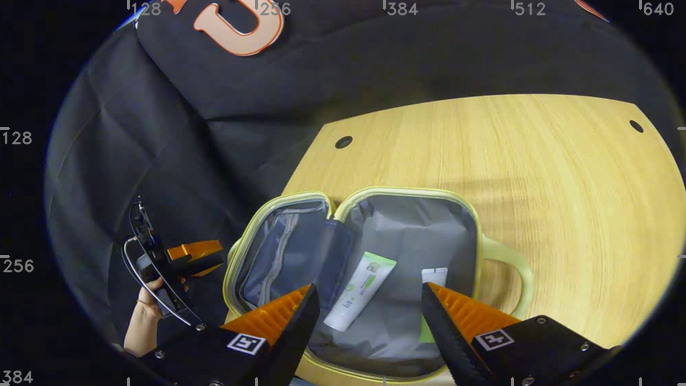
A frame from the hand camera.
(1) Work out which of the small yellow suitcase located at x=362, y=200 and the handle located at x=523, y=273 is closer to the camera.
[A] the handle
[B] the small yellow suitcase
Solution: [A]
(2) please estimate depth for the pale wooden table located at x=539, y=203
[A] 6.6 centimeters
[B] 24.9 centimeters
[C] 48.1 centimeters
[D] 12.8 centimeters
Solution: [B]
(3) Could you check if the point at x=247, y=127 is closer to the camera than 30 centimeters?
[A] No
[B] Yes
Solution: [A]
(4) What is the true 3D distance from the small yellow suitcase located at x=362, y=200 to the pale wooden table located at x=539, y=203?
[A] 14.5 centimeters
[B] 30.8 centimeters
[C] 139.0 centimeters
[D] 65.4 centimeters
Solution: [B]
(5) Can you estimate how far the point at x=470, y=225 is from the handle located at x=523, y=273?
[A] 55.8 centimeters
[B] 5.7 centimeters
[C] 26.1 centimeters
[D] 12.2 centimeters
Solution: [D]
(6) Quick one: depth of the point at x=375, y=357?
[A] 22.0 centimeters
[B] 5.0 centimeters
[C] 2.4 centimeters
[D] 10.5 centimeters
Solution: [A]
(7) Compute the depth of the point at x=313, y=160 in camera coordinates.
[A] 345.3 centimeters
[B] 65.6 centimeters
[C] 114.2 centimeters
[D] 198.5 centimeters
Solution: [B]
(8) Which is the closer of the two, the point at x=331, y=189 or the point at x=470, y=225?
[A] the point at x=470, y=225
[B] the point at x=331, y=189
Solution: [A]
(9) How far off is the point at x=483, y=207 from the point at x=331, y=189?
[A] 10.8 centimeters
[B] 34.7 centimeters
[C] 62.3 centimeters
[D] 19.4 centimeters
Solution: [B]
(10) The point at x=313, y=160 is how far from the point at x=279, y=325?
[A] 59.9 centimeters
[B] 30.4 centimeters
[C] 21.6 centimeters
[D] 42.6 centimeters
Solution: [A]
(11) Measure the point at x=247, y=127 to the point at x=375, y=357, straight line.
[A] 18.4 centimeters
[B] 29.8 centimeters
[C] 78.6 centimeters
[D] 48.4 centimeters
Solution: [C]
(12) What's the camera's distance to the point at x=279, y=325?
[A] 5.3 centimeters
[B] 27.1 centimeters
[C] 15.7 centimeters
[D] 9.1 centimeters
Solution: [D]
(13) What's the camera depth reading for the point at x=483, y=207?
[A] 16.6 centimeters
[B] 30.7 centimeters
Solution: [B]
